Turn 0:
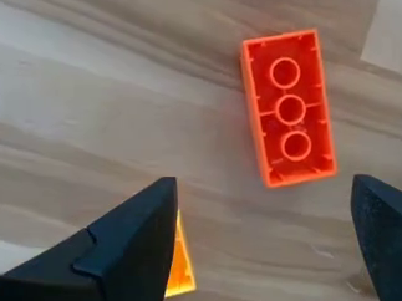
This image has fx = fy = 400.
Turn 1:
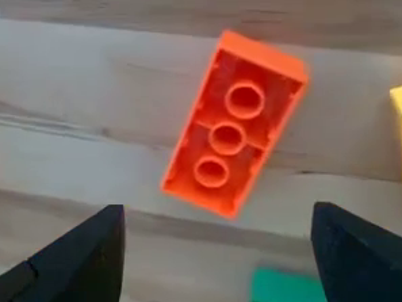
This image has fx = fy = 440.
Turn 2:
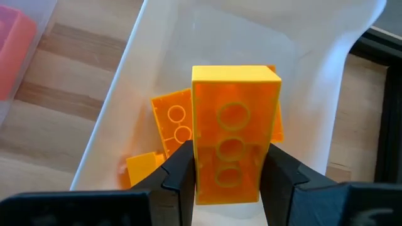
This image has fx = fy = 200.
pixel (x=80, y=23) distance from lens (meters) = 0.176
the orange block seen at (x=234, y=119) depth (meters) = 0.076
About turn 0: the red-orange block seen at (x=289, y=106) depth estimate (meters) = 0.178
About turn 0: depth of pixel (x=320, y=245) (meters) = 0.208
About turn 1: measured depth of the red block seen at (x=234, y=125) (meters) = 0.148
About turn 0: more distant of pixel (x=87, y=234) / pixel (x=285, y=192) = pixel (x=285, y=192)
